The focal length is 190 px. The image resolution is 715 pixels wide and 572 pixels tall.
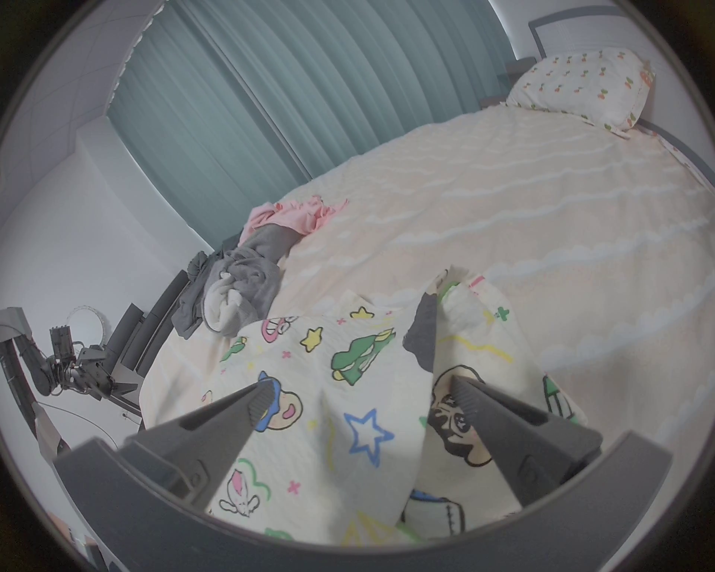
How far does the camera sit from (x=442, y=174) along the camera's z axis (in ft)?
0.99

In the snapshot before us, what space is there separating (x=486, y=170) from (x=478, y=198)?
0.10 metres

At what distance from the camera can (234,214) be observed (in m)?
1.67

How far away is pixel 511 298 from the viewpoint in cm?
12.0

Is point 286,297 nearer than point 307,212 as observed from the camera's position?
Yes

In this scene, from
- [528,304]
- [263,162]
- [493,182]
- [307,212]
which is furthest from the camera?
[263,162]

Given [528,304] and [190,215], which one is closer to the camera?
[528,304]

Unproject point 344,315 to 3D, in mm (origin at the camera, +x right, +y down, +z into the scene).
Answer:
(-12, 28, 184)

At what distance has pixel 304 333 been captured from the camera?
0.515ft

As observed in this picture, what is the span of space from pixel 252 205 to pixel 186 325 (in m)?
1.52

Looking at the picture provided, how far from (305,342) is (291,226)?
304 millimetres

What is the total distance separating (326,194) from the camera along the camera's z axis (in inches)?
24.65

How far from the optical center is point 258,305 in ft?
0.95

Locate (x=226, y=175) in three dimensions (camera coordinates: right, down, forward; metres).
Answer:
(-1.163, -0.988, 1.368)

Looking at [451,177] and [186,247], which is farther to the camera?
[186,247]

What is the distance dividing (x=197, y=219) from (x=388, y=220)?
7.993 feet

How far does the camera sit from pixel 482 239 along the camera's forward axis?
0.553 ft

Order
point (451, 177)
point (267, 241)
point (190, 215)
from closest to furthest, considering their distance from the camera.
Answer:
point (451, 177) < point (267, 241) < point (190, 215)

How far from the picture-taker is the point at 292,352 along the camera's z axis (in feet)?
0.47

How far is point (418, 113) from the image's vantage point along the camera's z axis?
3.073 ft

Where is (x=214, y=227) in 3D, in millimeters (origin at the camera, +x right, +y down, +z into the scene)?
(-1594, -660, 1799)

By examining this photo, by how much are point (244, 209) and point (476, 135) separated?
1.91 metres

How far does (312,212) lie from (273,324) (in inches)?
12.41
